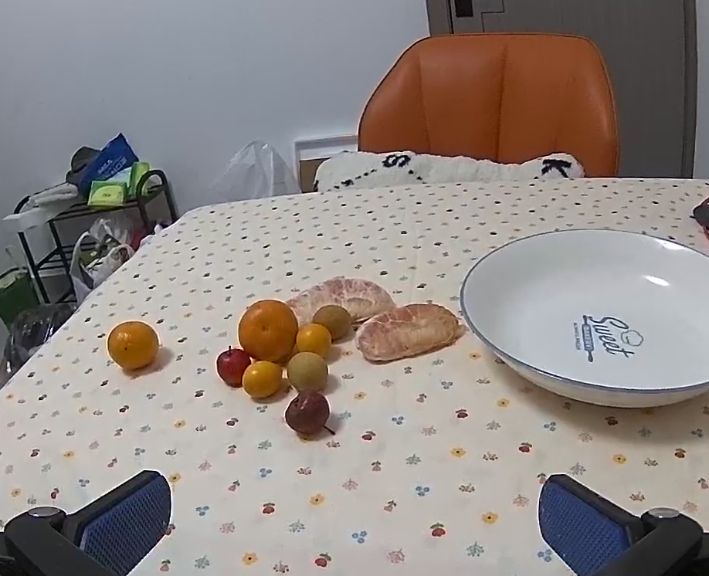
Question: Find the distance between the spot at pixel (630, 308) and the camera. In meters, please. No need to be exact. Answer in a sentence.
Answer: The distance between the lens and the spot at pixel (630, 308) is 0.39 m.

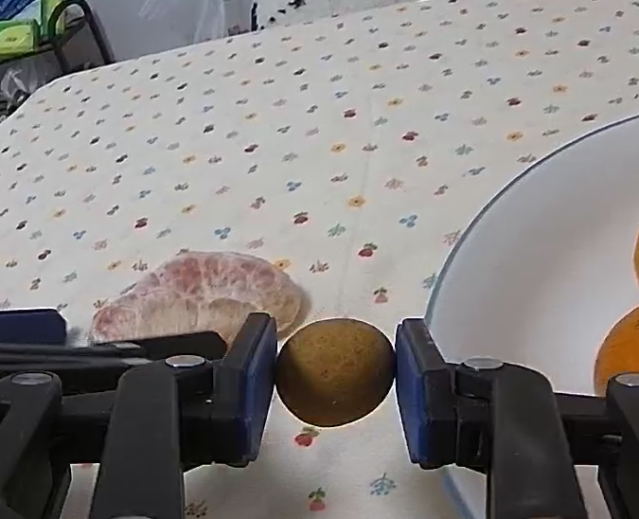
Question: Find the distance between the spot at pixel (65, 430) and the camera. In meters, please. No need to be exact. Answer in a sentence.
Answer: The distance between the lens and the spot at pixel (65, 430) is 0.09 m.

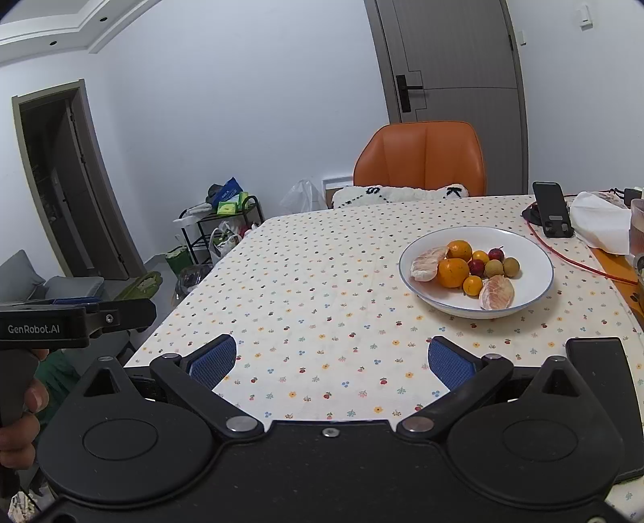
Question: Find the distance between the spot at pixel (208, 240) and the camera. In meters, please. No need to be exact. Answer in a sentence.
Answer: The distance between the lens and the spot at pixel (208, 240) is 2.32 m.

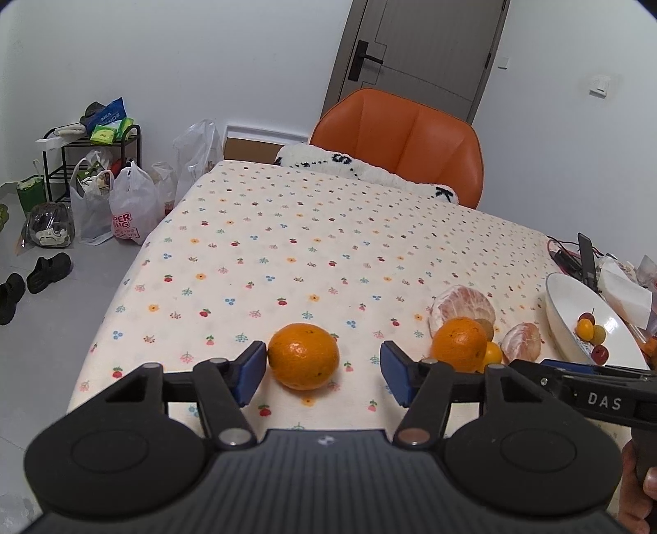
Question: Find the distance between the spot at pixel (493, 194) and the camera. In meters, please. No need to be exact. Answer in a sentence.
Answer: The distance between the lens and the spot at pixel (493, 194) is 1.37 m.

